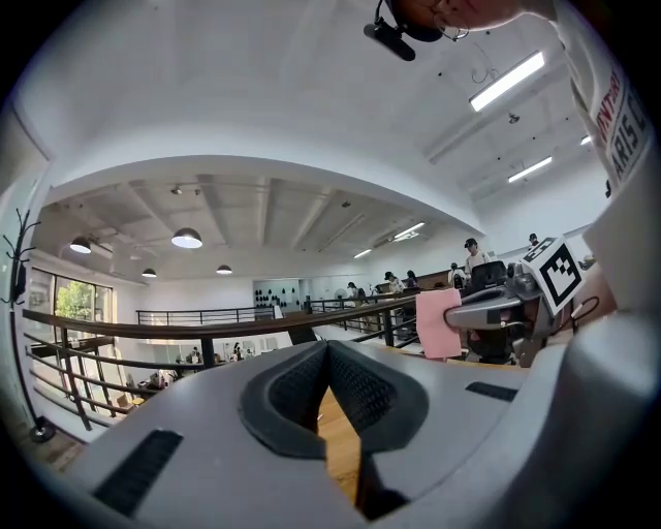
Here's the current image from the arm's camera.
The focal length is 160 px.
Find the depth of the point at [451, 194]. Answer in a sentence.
The photo places the point at [451, 194] at a depth of 2.59 m.
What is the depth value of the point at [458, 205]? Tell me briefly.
The point at [458, 205] is at a depth of 2.59 m.
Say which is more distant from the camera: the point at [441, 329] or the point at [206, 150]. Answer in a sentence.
Of the point at [441, 329] and the point at [206, 150], the one farther from the camera is the point at [206, 150].
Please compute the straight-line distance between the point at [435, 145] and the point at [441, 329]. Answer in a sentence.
The vector from the point at [435, 145] to the point at [441, 329] has a length of 3.58 m.
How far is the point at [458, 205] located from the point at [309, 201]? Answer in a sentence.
A string stretched from the point at [458, 205] to the point at [309, 201] would measure 3.40 m.
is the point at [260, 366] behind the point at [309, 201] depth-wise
No.
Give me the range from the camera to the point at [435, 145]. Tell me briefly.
The point at [435, 145] is at a depth of 2.14 m.
